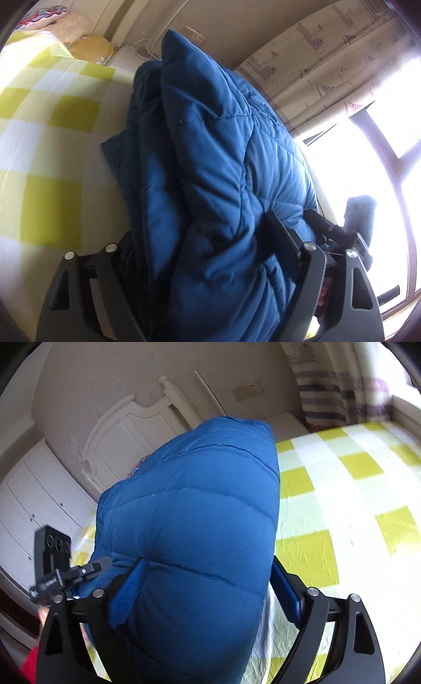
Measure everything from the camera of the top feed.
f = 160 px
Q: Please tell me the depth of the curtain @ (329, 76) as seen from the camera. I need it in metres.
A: 0.452m.
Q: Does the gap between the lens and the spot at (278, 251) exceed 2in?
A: Yes.
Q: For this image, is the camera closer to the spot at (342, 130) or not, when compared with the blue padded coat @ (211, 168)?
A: No.
